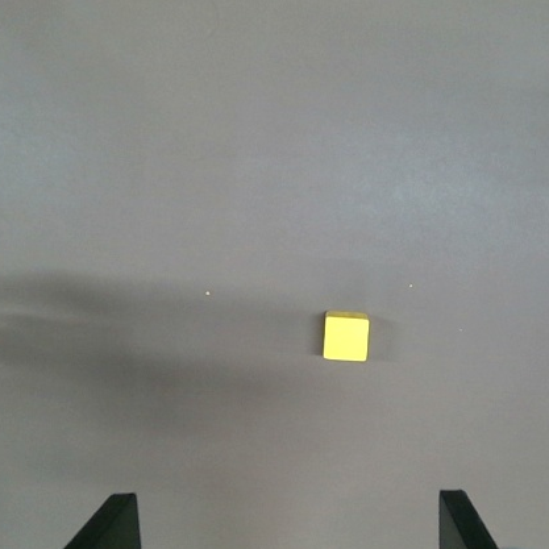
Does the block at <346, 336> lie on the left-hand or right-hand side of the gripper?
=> Right.
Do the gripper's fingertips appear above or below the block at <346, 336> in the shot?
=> Below.
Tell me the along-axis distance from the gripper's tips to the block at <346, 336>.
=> Roughly 413mm.
